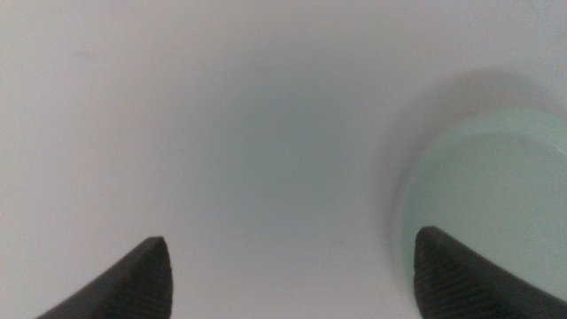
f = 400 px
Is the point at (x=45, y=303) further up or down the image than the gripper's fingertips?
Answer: down
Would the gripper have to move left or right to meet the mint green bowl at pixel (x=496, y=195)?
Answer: right
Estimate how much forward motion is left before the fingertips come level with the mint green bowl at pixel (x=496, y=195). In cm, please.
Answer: 17.6
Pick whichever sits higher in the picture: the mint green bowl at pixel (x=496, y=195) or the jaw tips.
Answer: the mint green bowl at pixel (x=496, y=195)
